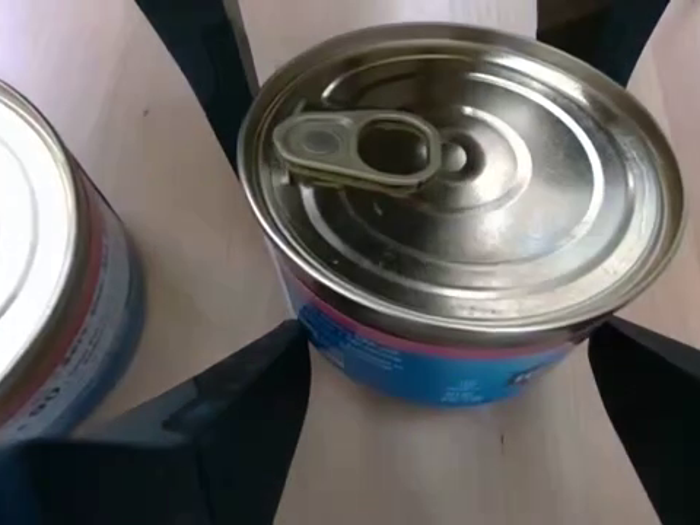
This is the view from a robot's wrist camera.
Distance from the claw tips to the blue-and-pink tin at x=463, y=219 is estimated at 3.3 cm.
